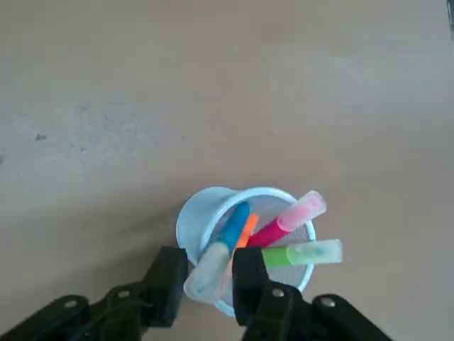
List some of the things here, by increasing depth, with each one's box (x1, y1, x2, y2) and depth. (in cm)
1. green marker: [262, 239, 343, 266]; 18.5 cm
2. pink marker: [247, 190, 326, 248]; 18.5 cm

